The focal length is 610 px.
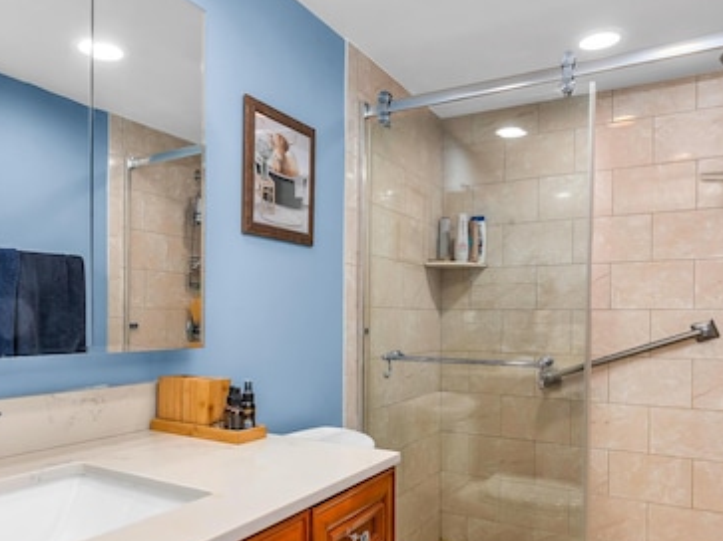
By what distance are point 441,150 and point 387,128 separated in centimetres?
26

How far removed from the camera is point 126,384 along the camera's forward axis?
4.54 feet

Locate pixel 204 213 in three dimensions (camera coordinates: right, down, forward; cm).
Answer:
(-42, -15, 163)

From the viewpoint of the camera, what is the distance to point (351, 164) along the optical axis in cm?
239

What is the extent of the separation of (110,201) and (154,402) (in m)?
0.49

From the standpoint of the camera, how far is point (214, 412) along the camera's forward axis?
139 cm

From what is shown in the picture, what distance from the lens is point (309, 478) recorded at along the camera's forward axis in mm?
1079

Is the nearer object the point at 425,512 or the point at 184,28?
the point at 184,28

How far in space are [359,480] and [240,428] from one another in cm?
36

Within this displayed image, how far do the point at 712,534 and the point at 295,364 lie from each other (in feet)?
6.55

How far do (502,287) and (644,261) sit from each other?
2.58 ft

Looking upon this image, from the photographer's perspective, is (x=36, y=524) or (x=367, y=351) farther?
(x=367, y=351)

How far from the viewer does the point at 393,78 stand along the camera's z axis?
276 cm

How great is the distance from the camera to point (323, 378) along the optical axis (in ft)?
7.02

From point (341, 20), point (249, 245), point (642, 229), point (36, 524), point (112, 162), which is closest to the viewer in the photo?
point (36, 524)

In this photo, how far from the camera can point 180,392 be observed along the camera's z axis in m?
1.41

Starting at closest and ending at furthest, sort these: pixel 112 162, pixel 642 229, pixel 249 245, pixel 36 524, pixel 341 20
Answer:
pixel 36 524 < pixel 112 162 < pixel 249 245 < pixel 341 20 < pixel 642 229

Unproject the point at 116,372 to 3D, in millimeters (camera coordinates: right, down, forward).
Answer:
(-572, 240, 1368)

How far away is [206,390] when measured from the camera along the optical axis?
139 cm

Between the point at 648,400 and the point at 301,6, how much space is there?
2.19 metres

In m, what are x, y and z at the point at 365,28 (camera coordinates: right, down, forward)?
(0.00, -0.87, 2.32)

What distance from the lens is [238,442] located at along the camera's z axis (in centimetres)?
134

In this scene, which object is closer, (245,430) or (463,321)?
(245,430)
